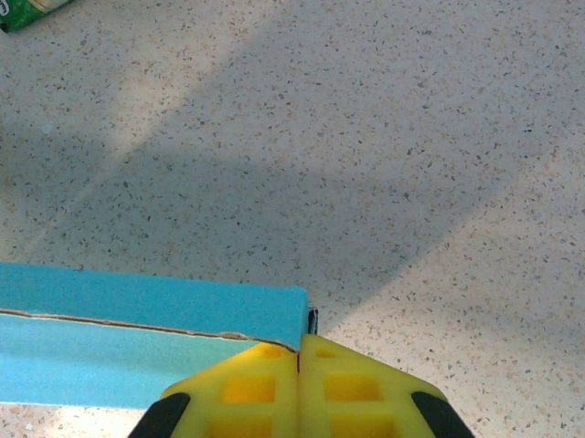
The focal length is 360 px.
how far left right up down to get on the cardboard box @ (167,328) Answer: Left by 3.1 centimeters, up by 1.3 centimeters.
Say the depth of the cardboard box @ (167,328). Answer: 8.4 centimeters.
